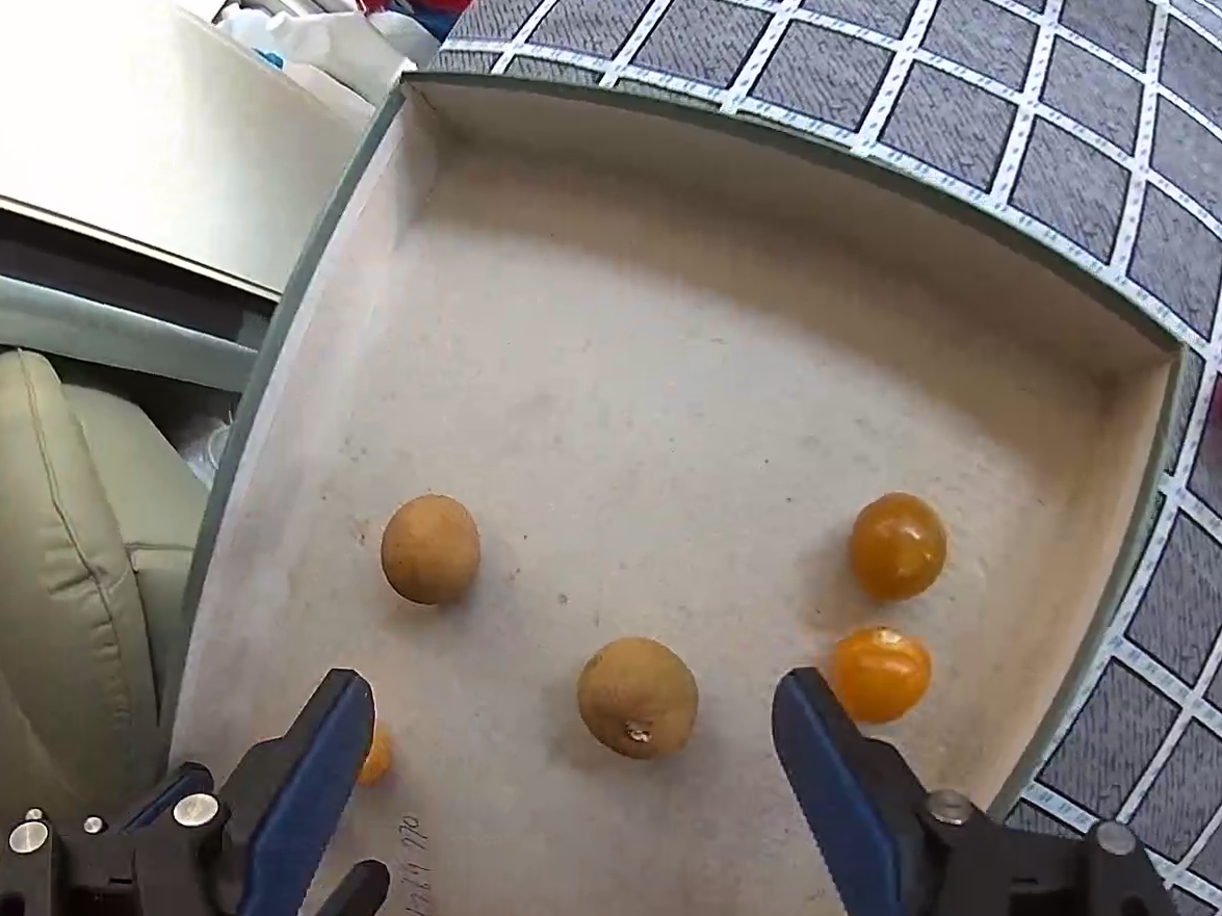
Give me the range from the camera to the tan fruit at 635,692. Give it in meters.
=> 0.13m
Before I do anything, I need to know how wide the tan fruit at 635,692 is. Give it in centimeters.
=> 3cm
